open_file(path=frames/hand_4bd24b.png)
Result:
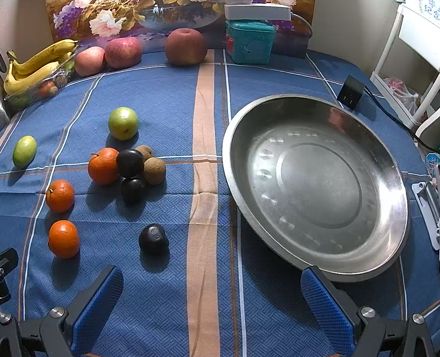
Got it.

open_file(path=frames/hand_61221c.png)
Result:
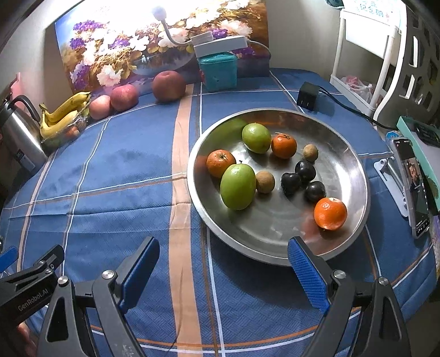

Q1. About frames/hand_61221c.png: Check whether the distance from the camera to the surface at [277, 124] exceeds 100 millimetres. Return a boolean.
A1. True

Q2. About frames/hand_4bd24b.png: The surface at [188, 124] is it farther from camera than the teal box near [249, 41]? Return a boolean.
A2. False

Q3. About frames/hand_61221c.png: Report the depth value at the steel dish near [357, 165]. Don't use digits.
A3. One hundred eighty-five millimetres.

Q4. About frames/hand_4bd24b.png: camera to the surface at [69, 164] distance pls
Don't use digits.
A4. Two hundred twenty-two millimetres.

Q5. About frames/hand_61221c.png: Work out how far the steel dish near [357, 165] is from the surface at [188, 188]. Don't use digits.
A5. Two hundred twenty-three millimetres.

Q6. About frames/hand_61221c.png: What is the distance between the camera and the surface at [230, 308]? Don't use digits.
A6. One hundred thirty-six millimetres.

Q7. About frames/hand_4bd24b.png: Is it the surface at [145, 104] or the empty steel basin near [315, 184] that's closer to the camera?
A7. The empty steel basin near [315, 184].

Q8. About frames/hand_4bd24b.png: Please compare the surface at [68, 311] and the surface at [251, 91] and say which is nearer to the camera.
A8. The surface at [68, 311].

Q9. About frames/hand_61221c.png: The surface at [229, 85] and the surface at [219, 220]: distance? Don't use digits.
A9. Three hundred twenty-one millimetres.

